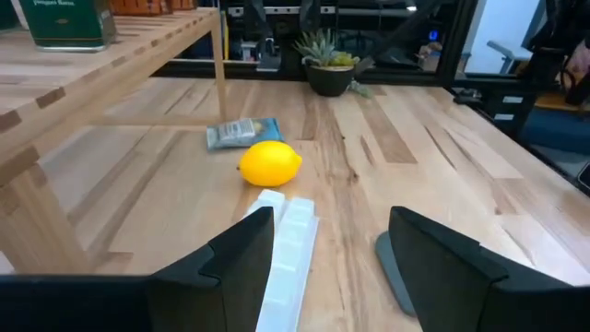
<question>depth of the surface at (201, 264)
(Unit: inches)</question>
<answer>2.5 inches</answer>
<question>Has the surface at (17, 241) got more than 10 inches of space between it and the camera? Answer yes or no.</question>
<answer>no</answer>
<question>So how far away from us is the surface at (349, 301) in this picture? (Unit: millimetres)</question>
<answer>257 millimetres</answer>
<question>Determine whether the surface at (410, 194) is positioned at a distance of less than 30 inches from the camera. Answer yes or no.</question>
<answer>yes</answer>
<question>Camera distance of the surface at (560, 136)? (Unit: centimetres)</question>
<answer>126.1 centimetres</answer>
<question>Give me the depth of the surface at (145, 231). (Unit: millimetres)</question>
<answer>308 millimetres</answer>
